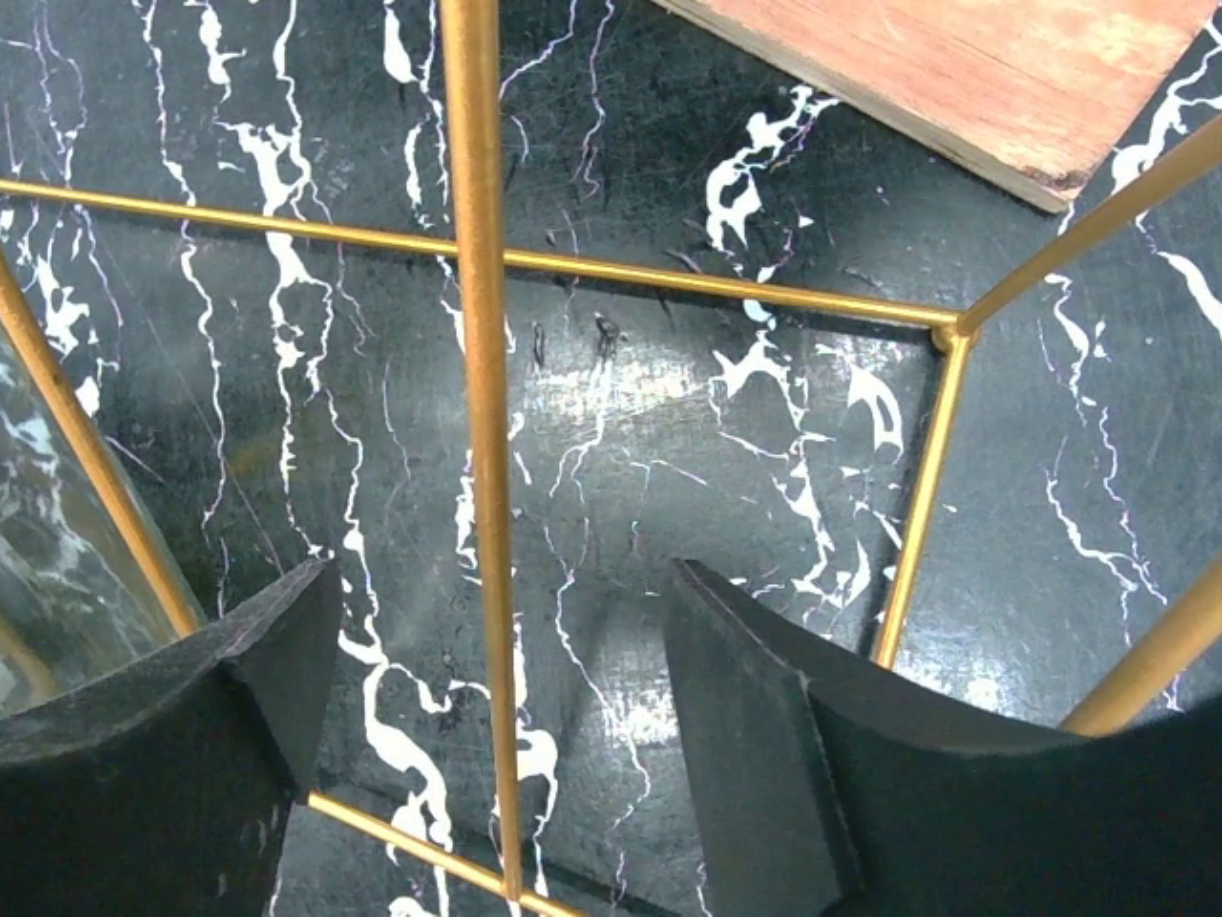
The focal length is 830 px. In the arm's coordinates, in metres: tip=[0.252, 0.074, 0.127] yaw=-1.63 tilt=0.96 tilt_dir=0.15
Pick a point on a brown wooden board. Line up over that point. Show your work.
Brown wooden board: pixel (1012, 81)
Spot straight below the gripper: (588, 540)
Gap right in the picture: about 0.120 m
Gap up in the picture: about 0.123 m
Picture right, in the arm's axes = (cos(yaw), sin(yaw)) = (cos(-1.63), sin(-1.63)) = (-0.059, -0.998)
Picture up, in the arm's axes = (-sin(yaw), cos(yaw)) = (0.998, -0.059)
Move = gap right * picture right + gap up * picture up = 0.120 * (-0.059, -0.998) + 0.123 * (0.998, -0.059) = (0.116, -0.127) m
Goal = tip + move = (0.252, 0.074) + (0.116, -0.127) = (0.368, -0.053) m
Length of the move = sqrt(0.116^2 + (-0.127)^2) = 0.172 m
Lined up before moving (within 0.02 m)? 0.172 >= 0.02, so no
